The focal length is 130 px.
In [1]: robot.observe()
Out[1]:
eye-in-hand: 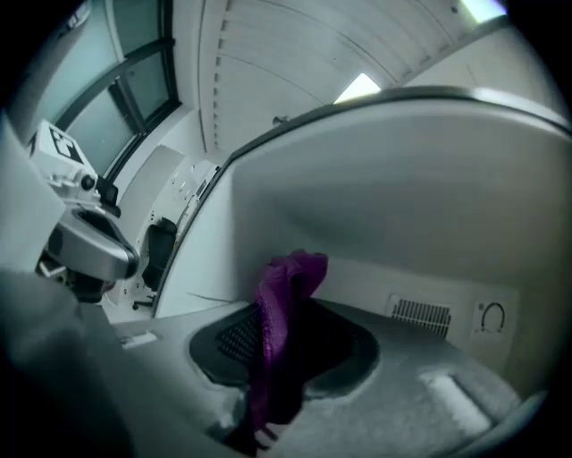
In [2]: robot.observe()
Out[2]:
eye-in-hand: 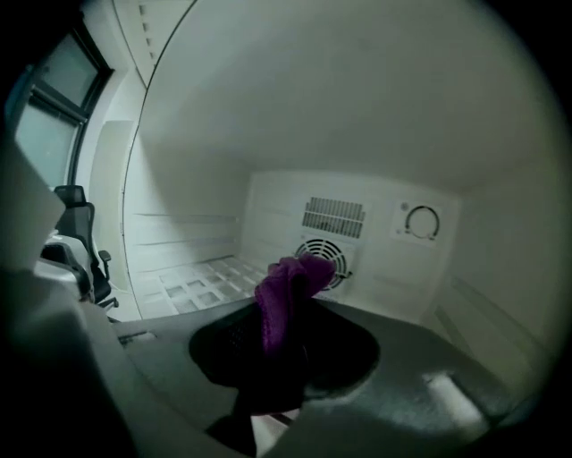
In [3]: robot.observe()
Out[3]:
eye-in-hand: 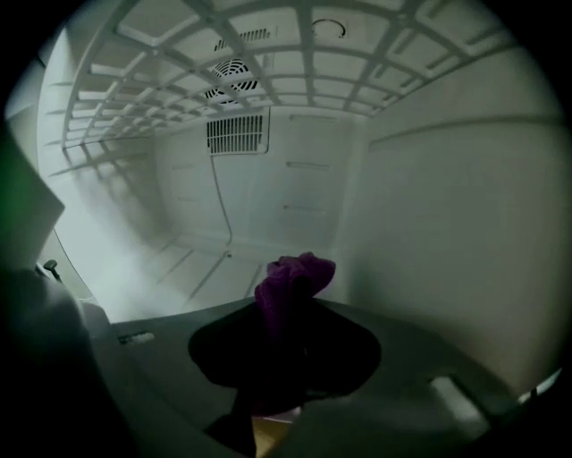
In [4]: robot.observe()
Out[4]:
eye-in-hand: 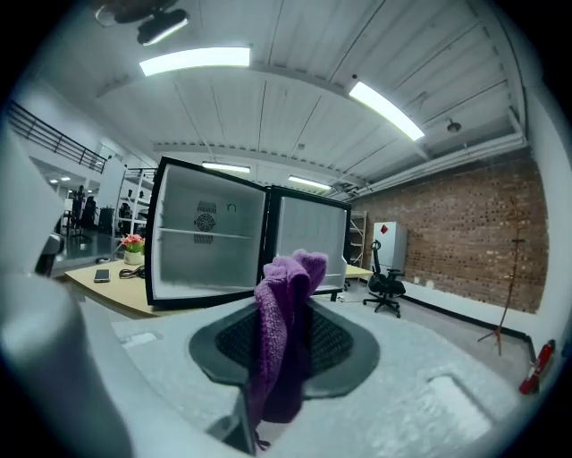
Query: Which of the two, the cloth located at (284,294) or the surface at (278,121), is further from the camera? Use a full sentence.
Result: Comparing how far the cloth located at (284,294) and the surface at (278,121) are from the camera, the farther is the surface at (278,121).
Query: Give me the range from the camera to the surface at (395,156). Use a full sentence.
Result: The distance from the camera to the surface at (395,156) is 84.6 inches.
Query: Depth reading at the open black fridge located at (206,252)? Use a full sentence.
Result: In this image, the depth of the open black fridge located at (206,252) is roughly 22.9 inches.
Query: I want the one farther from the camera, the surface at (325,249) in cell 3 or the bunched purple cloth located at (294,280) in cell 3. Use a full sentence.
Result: Seen from the camera, of the surface at (325,249) in cell 3 and the bunched purple cloth located at (294,280) in cell 3 the further one is the surface at (325,249) in cell 3.
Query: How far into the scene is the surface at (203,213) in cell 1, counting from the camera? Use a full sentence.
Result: As far as I can tell, the surface at (203,213) in cell 1 is 3.5 inches from the camera.
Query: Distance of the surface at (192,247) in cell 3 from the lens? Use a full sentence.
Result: The estimated depth of the surface at (192,247) in cell 3 from the camera is 8.5 inches.
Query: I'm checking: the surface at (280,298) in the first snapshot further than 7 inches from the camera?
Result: no
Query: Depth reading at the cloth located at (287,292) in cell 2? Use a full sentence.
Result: Measured from the camera, the cloth located at (287,292) in cell 2 is 3.1 inches away.
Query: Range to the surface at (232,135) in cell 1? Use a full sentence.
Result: From where the picture was taken, the surface at (232,135) in cell 1 is about 79.6 inches away.
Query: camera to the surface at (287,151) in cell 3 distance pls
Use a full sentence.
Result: The camera is separated from the surface at (287,151) in cell 3 by 6.0 inches.
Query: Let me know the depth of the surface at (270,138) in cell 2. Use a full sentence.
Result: The depth at the surface at (270,138) in cell 2 is 4.8 inches.
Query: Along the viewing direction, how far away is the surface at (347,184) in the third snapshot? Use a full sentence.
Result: The distance from the camera to the surface at (347,184) in the third snapshot is 6.3 inches.
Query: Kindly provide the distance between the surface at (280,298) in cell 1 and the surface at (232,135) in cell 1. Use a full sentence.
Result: In the real scene, the surface at (280,298) in cell 1 and the surface at (232,135) in cell 1 are separated by 110.5 inches, point to point.
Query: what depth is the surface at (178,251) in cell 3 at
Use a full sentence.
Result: From the lens, the surface at (178,251) in cell 3 is about 8.1 inches away.
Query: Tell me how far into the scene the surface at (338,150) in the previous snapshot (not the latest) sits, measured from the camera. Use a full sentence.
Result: Measured from the camera, the surface at (338,150) in the previous snapshot (not the latest) is 5.6 inches away.
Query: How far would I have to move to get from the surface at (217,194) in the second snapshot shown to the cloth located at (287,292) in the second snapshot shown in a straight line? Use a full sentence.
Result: The distance separating the surface at (217,194) in the second snapshot shown and the cloth located at (287,292) in the second snapshot shown is roughly 7.8 inches.
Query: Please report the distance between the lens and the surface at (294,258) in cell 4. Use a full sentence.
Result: The z-distance from the camera to the surface at (294,258) in cell 4 is 3.9 inches.
